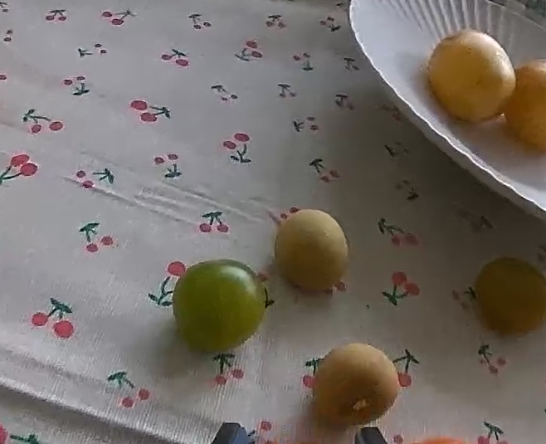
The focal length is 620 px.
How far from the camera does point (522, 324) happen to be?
225 millimetres

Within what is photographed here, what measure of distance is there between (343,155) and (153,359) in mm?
136

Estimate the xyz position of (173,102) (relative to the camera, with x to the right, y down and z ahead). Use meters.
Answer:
(-0.044, -0.053, 0.269)

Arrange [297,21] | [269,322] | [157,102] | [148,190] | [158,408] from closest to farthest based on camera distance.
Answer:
[158,408], [269,322], [148,190], [157,102], [297,21]

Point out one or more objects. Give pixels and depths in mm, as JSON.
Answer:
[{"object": "tan longan", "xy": [311, 250], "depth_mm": 209}, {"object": "green tomato", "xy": [217, 305], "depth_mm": 180}, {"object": "yellow-green fruit", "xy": [514, 295], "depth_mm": 224}, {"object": "cherry-print cloth", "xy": [2, 262], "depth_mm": 188}]

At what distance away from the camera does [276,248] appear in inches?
8.46

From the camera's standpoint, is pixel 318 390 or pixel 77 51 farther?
pixel 77 51

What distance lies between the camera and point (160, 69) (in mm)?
282

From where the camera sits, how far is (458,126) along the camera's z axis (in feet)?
0.998

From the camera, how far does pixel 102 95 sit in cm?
25.8

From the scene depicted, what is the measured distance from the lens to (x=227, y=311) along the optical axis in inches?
7.09

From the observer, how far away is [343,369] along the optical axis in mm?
176

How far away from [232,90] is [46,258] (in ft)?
0.423

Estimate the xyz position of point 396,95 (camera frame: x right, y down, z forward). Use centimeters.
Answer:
(4.8, -5.1, 23.9)

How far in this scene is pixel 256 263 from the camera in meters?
0.220

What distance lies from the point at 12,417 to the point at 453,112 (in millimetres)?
249

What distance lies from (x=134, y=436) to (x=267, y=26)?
0.782ft

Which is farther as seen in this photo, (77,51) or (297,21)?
(297,21)
